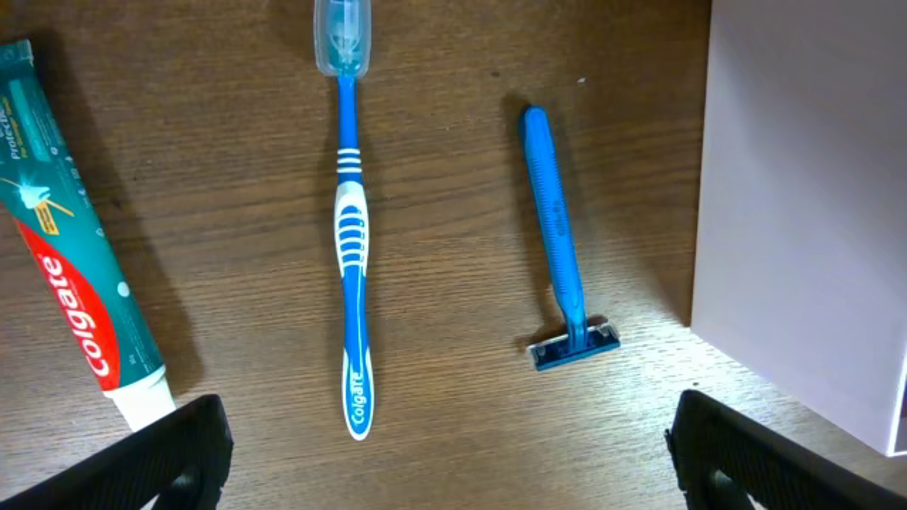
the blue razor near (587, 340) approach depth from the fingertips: 10.0 cm
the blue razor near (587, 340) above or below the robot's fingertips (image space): above
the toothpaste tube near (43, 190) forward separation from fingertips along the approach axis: 7.8 cm
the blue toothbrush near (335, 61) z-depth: 15.6 cm
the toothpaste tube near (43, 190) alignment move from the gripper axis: 14.0 cm to the left / 2.4 cm up
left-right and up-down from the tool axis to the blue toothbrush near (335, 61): 4.0 cm to the left / 6.3 cm up
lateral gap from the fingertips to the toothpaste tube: 14.0 cm to the left
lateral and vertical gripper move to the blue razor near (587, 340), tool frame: 6.1 cm to the right / 5.4 cm down
